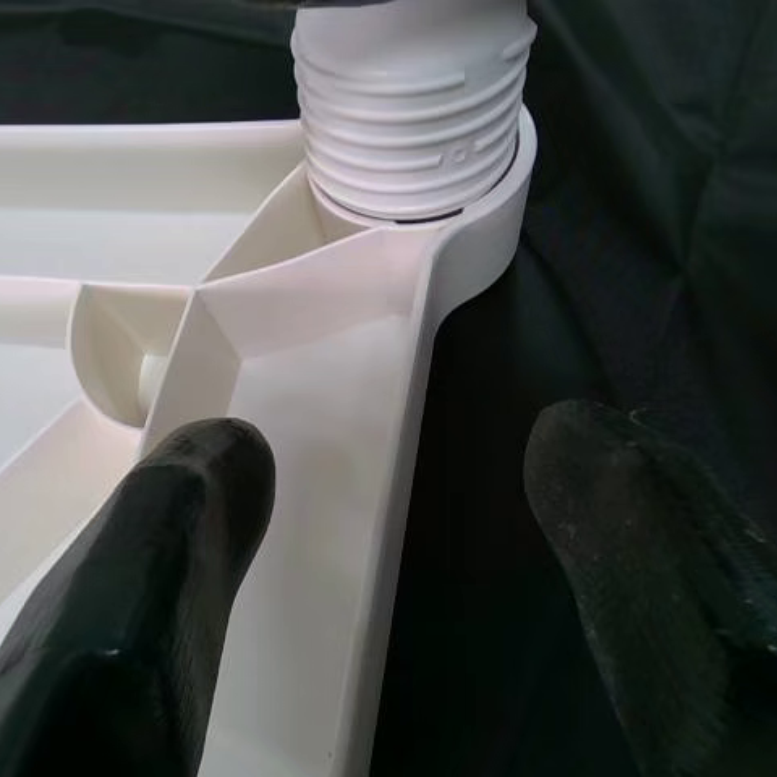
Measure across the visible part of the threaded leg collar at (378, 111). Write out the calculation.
Actual size ≈ 5.0 cm
Opposite edges: (301, 111), (520, 111)
Size in the image = 520 − 301 = 219 px
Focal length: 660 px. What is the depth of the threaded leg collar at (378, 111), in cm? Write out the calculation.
Distance from the camera = focal length × actual size / size in the image = 660 × 5.0 / 219 = 15.1 cm
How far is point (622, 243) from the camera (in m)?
0.185
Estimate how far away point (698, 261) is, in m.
0.176
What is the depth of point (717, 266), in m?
0.174
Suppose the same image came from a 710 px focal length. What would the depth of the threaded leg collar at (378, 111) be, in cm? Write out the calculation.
Distance from the camera = focal length × actual size / size in the image = 710 × 5.0 / 219 = 16.2 cm
